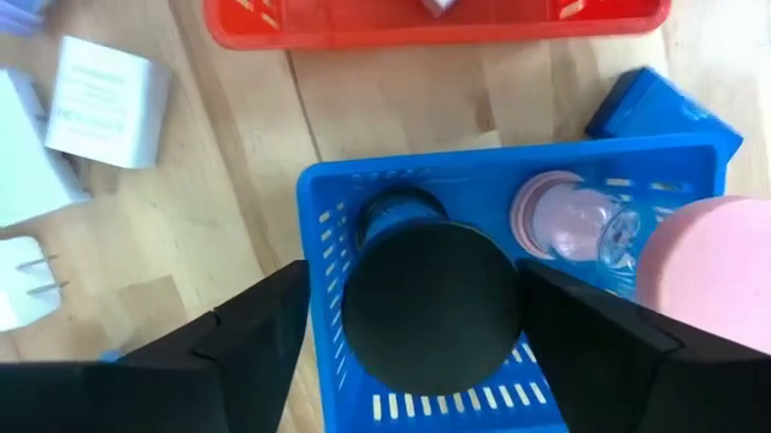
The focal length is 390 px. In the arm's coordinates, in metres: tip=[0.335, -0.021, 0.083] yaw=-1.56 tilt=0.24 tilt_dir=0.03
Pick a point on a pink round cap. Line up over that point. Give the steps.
Pink round cap: pixel (711, 277)
Where the gripper would land: (421, 279)
Offset right in the picture ≈ 0.074 m
Offset up in the picture ≈ 0.003 m
Picture right, in the arm's axes = (cos(yaw), sin(yaw)) = (cos(-1.56), sin(-1.56)) = (0.011, -1.000)
Picture up, in the arm's axes = (-sin(yaw), cos(yaw)) = (1.000, 0.011)
Move = offset right × picture right + offset up × picture up = 0.074 × (0.011, -1.000) + 0.003 × (1.000, 0.011) = (0.004, -0.074) m
Goal = tip + move = (0.335, -0.021) + (0.004, -0.074) = (0.339, -0.095) m
Length of the move = √(0.004² + (-0.074)²) = 0.074 m
Already lined up (within 0.02 m)? 0.074 ≥ 0.02, so no
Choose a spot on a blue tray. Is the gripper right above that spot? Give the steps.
Blue tray: pixel (327, 242)
Where the gripper would land: (421, 279)
Offset right in the picture ≈ -0.032 m
Offset up in the picture ≈ 0.002 m
Picture right, in the arm's axes = (cos(yaw), sin(yaw)) = (cos(-1.56), sin(-1.56)) = (0.011, -1.000)
Picture up, in the arm's axes = (-sin(yaw), cos(yaw)) = (1.000, 0.011)
Move = offset right × picture right + offset up × picture up = -0.032 × (0.011, -1.000) + 0.002 × (1.000, 0.011) = (0.002, 0.032) m
Goal = tip + move = (0.335, -0.021) + (0.002, 0.032) = (0.337, 0.011) m
Length of the move = √(0.002² + 0.032²) = 0.032 m
Lined up (within 0.02 m)? 0.032 ≥ 0.02, so no
